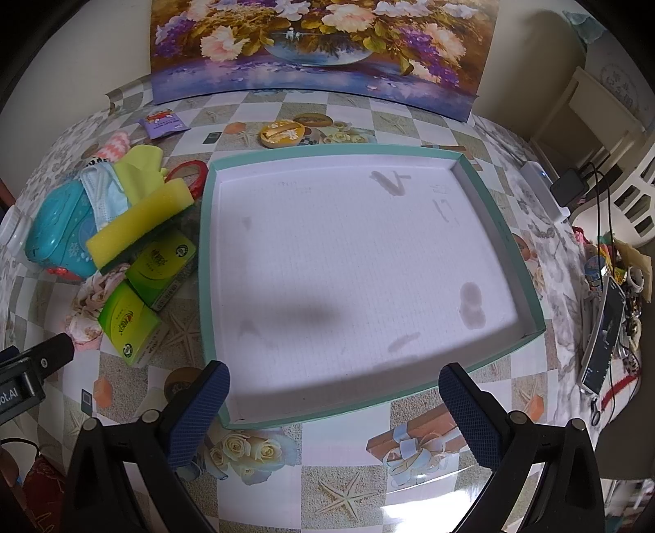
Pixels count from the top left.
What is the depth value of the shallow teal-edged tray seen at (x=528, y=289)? 20.1 centimeters
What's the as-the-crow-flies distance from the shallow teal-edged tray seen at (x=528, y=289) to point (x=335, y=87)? 39.7 centimeters
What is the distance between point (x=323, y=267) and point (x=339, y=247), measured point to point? 2.4 centimeters
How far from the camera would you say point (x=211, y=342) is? 15.3 centimeters
